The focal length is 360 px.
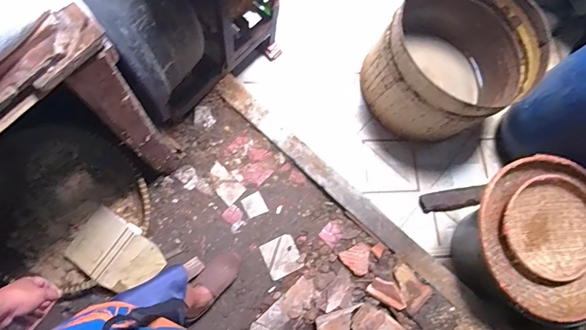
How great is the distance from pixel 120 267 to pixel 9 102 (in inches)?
30.74

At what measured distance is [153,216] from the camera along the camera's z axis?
1329 millimetres

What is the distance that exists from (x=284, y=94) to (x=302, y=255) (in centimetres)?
76.2

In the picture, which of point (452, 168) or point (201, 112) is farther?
point (452, 168)

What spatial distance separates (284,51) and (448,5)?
0.714m

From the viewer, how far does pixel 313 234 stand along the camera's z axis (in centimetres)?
141.3

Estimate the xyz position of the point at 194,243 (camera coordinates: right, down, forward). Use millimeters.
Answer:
(-374, 296, 1341)

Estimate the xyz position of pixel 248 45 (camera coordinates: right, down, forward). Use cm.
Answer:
(-18.4, -48.6, 145.8)

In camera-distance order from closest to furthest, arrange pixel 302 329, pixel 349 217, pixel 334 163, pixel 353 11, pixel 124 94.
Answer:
pixel 124 94 → pixel 302 329 → pixel 349 217 → pixel 334 163 → pixel 353 11

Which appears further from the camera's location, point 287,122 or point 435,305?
point 287,122

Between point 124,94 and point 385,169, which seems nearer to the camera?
point 124,94

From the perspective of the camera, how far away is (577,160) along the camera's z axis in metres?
1.364

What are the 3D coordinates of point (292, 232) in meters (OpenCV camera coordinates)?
(-0.004, 0.262, 1.407)

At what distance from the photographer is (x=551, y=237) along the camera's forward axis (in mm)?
1399

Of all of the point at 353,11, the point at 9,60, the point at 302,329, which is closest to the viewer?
the point at 9,60

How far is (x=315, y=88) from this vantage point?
5.655ft

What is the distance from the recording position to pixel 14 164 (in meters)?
1.170

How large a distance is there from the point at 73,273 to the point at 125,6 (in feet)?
3.114

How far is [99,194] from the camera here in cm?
123.3

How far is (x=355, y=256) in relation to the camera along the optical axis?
137.9cm

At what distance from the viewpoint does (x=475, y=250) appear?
147.0 cm

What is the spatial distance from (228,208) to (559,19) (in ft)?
6.403

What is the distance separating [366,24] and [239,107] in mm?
811
